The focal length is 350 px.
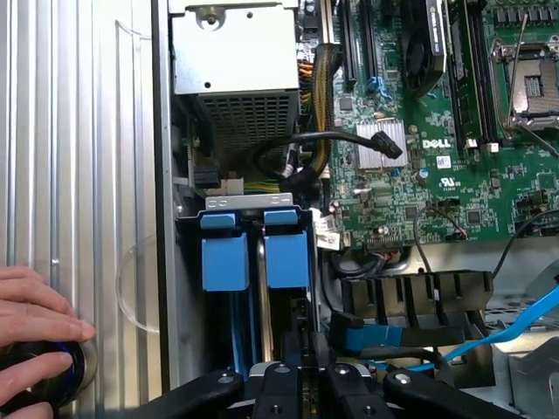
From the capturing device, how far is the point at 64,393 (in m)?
0.286

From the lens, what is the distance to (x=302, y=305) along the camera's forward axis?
0.178 metres

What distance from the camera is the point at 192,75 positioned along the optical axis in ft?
0.569

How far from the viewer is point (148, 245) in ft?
1.102

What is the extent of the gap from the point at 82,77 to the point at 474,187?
406 millimetres

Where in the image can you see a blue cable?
(524, 318)

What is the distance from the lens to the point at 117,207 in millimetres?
339

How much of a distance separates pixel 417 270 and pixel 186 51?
273mm

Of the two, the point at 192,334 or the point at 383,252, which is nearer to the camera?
the point at 192,334

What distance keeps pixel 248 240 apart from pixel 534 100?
1.074 feet

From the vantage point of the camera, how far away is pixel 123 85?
35.1cm

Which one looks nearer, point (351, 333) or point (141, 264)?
point (351, 333)

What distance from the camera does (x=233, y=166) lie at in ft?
1.008

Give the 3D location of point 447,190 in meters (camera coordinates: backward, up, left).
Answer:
(-0.322, 0.021, -0.159)

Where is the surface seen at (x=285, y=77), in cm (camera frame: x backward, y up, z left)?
(-17.5, 6.9, -0.3)

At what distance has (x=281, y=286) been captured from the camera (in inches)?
6.82

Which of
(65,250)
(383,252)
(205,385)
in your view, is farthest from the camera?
(65,250)

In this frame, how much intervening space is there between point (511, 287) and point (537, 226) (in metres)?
0.063
